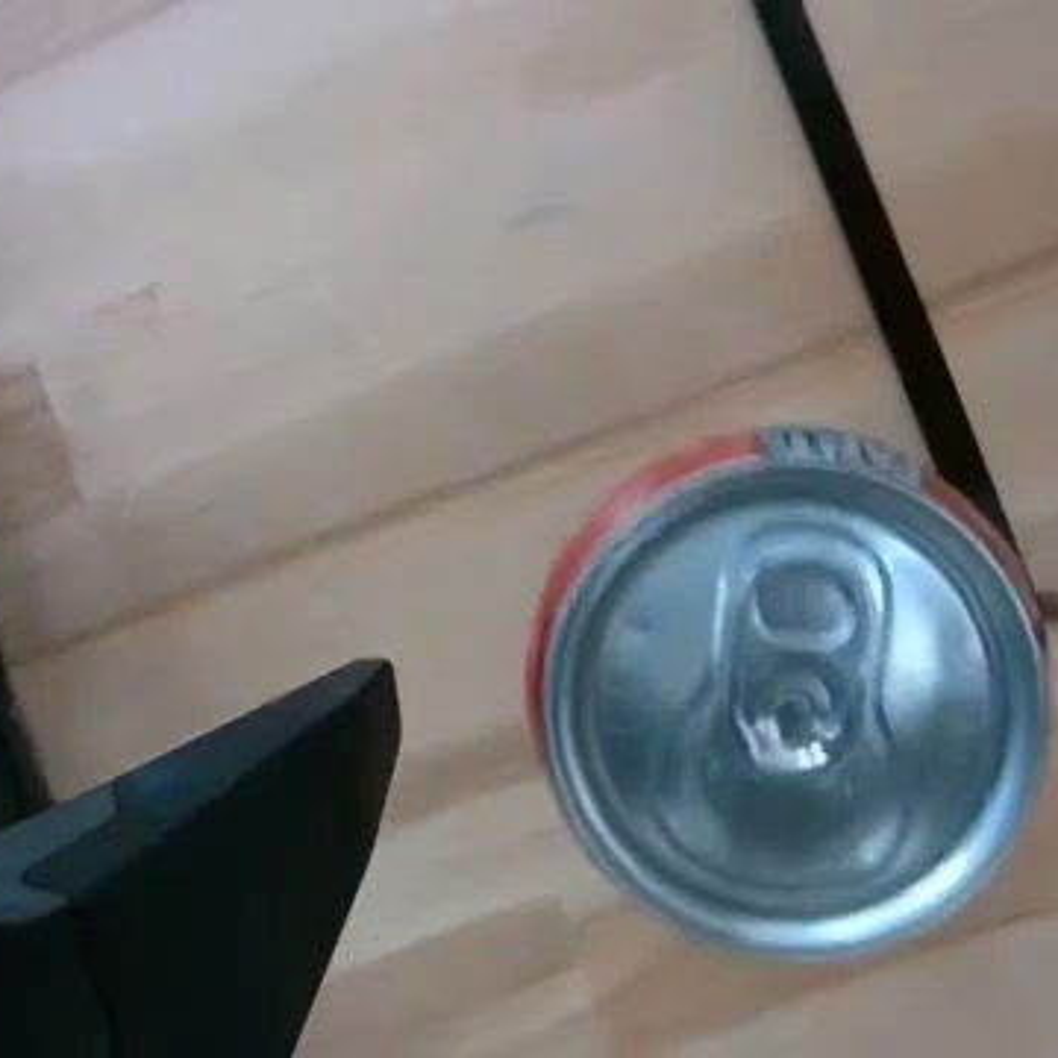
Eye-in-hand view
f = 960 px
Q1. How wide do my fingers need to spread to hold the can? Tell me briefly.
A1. Around 5.6 centimeters across.

